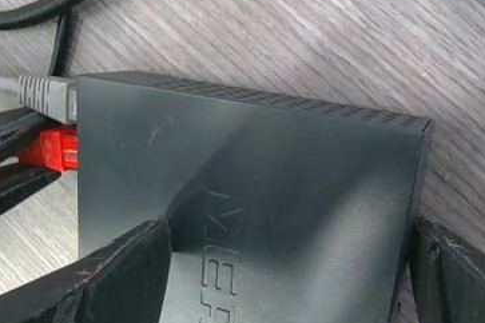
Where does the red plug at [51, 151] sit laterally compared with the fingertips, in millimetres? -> Left 79 mm
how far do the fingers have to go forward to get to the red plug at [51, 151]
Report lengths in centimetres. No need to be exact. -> 3 cm
